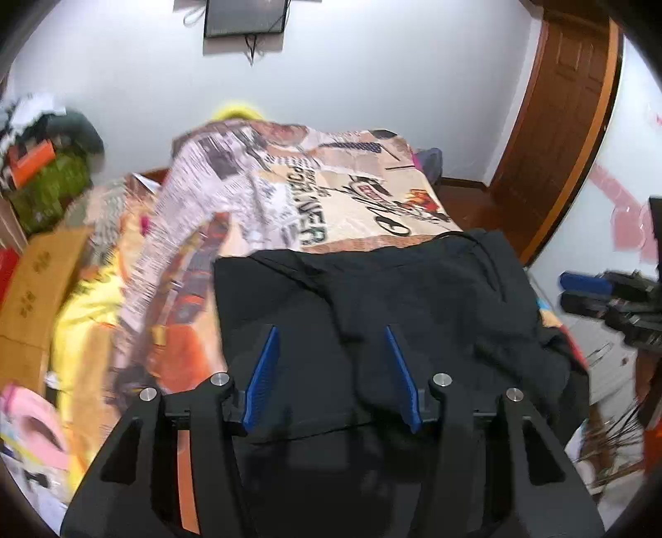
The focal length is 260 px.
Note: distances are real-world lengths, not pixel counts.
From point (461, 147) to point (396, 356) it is 211.6 cm.
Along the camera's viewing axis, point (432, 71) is 115.5 cm out.
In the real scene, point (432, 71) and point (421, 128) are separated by 43.7 cm, point to point.
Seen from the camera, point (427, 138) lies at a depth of 155.2 cm.
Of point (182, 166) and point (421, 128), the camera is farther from point (421, 128).
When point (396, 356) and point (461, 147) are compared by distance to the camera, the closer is point (396, 356).
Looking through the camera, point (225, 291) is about 30.5 cm away.
